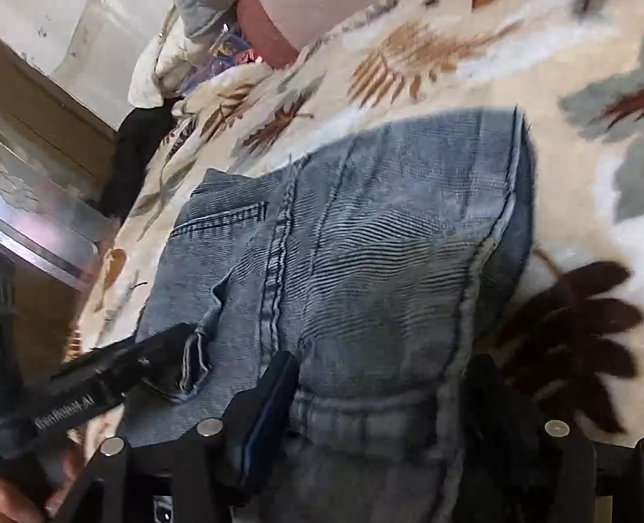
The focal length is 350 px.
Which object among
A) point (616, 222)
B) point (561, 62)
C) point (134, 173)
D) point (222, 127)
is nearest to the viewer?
point (616, 222)

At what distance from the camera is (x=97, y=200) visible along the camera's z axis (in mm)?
1118

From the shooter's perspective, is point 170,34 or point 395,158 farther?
point 170,34

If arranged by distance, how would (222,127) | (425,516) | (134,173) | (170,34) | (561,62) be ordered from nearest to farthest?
(425,516) < (561,62) < (222,127) < (170,34) < (134,173)

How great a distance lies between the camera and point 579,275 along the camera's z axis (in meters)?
0.107

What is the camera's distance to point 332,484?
0.088 meters

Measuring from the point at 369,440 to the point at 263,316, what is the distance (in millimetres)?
80

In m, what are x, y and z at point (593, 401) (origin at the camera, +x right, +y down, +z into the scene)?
(0.087, 0.047, 0.084)

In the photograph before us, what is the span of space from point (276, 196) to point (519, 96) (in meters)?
0.151

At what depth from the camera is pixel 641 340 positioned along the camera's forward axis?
8.0cm

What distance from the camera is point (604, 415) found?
0.078m

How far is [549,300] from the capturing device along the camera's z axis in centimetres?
11.1

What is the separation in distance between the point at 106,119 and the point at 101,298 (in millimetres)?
954

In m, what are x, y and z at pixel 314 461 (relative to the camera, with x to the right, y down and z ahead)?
(-0.004, 0.060, 0.094)

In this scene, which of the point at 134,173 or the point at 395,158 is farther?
the point at 134,173

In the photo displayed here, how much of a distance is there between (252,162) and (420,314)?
1.007 feet

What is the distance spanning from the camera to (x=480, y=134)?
0.117 m

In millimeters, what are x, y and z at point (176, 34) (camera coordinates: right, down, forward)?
(-327, -468, 586)

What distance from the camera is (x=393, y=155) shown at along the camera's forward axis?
0.135m

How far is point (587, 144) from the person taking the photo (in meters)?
0.124

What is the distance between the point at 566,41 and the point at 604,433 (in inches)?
8.91

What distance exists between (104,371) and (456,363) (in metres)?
0.156

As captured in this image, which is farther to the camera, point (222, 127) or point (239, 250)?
point (222, 127)
